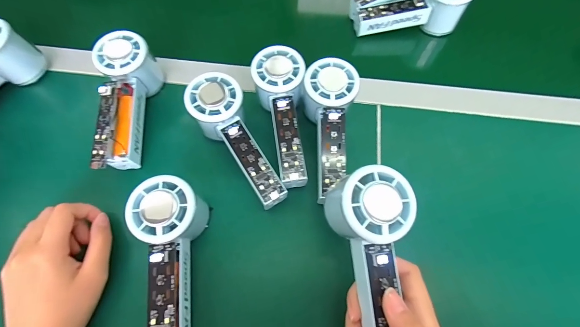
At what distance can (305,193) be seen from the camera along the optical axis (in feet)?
1.00

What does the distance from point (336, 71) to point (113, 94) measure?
9.29 inches

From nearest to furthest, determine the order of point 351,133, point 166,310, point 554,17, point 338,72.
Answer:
point 166,310, point 338,72, point 351,133, point 554,17

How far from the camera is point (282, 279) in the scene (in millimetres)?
282

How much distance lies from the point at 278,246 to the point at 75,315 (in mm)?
180

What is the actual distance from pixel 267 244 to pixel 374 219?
0.13 m

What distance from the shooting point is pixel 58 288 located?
0.23m

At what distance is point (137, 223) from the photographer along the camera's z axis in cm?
23.5

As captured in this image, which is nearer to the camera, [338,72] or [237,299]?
[237,299]

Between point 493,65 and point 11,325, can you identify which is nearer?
point 11,325

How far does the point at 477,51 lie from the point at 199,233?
71.08 inches

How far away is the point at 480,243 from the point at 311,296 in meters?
0.46

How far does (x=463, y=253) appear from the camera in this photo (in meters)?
0.59

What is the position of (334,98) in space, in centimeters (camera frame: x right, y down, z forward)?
(4.5, -6.7, 29.0)

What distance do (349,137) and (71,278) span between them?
323 mm

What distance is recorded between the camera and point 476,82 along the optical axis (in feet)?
5.48

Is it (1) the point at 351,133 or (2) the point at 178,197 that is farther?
(1) the point at 351,133

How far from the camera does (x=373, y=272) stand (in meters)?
0.21

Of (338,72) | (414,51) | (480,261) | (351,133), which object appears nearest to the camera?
(338,72)

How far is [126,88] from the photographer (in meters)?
0.33

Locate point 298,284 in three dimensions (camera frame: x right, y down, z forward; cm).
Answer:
(0.8, 12.0, 28.0)

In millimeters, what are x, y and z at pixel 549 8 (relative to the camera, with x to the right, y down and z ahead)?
(1049, -625, 1137)

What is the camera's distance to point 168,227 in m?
0.24
